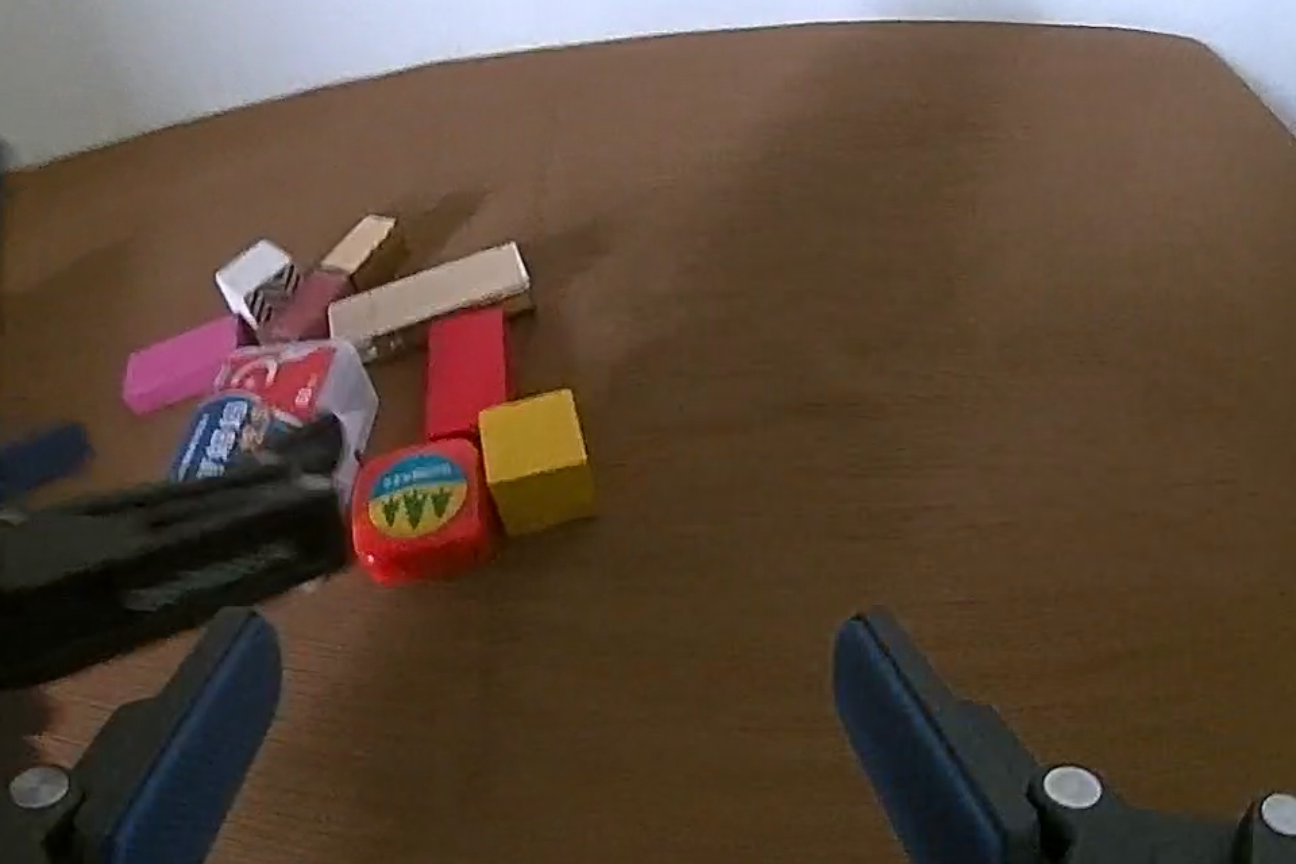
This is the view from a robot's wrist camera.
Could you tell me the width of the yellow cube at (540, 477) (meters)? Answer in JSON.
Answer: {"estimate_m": 0.031}
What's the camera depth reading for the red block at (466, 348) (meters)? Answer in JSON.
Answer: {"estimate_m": 0.320}
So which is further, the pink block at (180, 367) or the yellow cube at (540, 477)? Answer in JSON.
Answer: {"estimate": "pink block"}
